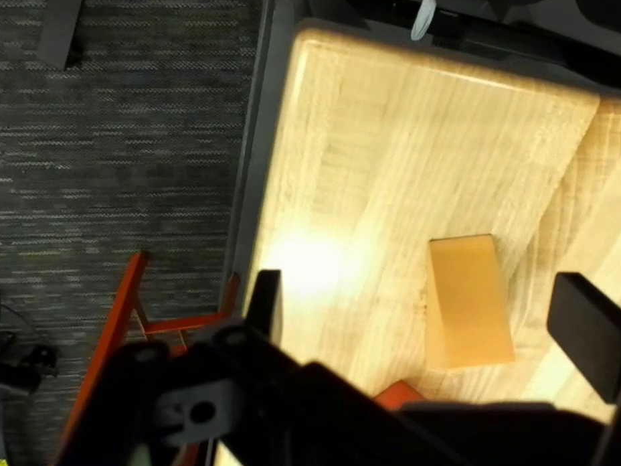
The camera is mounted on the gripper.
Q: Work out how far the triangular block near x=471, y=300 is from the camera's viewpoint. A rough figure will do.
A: 28 cm
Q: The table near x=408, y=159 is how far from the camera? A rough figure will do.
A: 26 cm
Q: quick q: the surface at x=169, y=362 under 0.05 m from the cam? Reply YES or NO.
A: NO
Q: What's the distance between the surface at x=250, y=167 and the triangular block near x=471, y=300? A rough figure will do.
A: 109 cm
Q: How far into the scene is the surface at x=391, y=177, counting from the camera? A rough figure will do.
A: 27 cm
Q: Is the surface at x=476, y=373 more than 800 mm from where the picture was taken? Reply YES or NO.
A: NO
